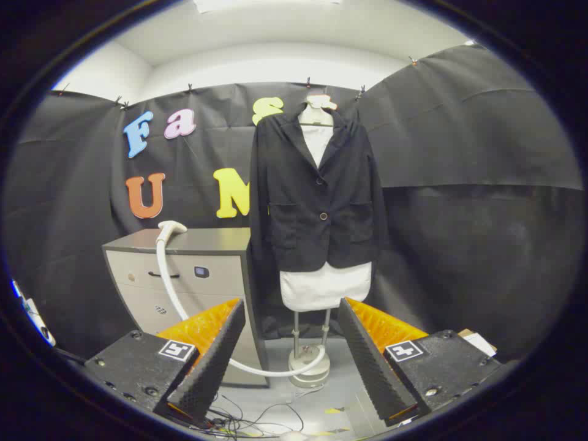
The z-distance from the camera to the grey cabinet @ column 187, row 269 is 48 cm.
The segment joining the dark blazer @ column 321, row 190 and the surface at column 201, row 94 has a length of 105 cm.
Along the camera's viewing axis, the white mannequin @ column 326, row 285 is 61 cm out.
